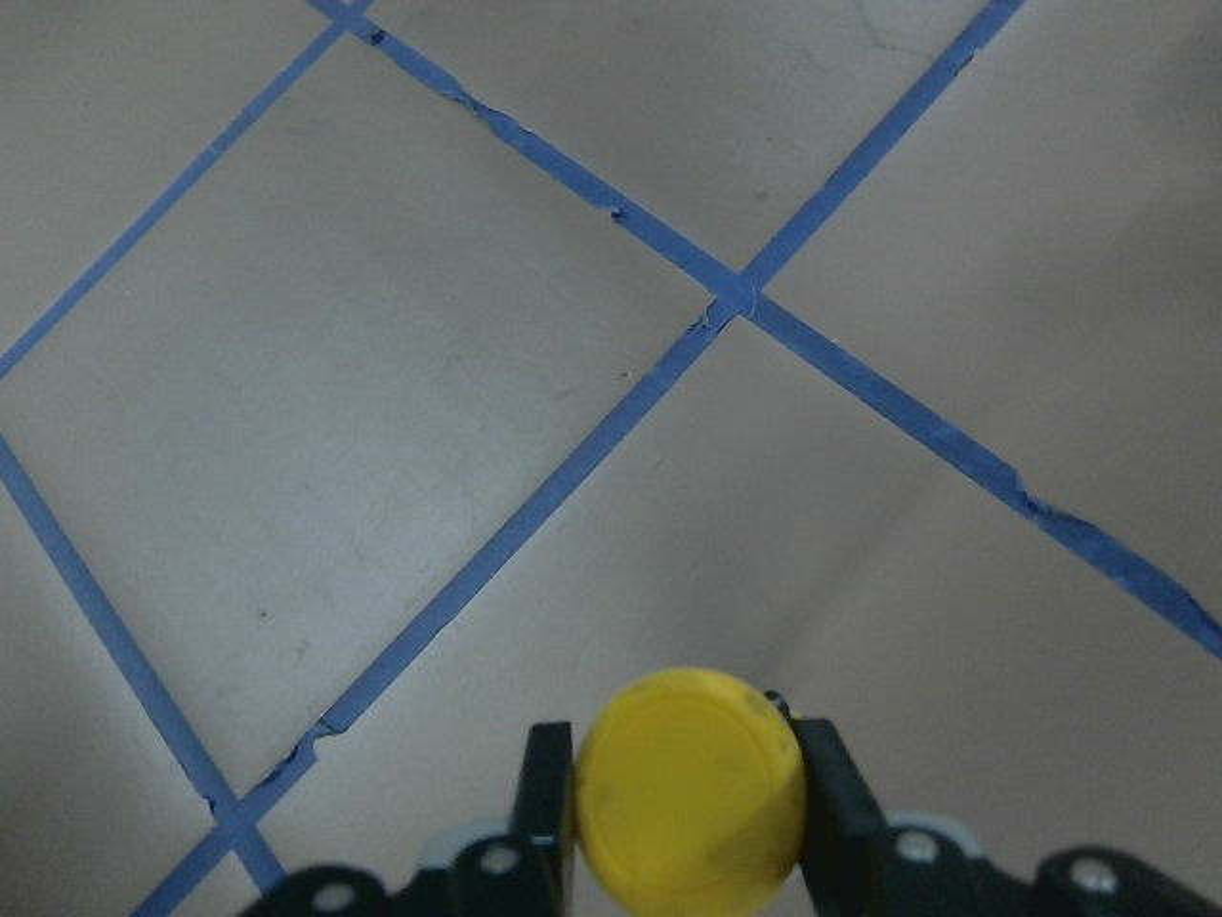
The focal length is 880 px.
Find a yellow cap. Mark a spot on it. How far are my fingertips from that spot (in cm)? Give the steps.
Where the fingertips would meet: at (681, 785), depth ~ 16.0 cm
Yellow cap: at (690, 763), depth ~ 14.1 cm
Forward = object depth - fingertip depth = 14.1 - 16.0 = -1.9 cm
Right of the fingertips ~ 0.0 cm
Down from the fingertips ~ -1.1 cm
Total distance = sqrt(forward**2 + right**2 + down**2) = sqrt((-1.9)**2 + 0.0**2 + (-1.1)**2) = 2.2 cm
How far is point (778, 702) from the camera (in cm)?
24.5
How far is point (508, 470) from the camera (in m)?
0.302
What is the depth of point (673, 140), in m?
0.326
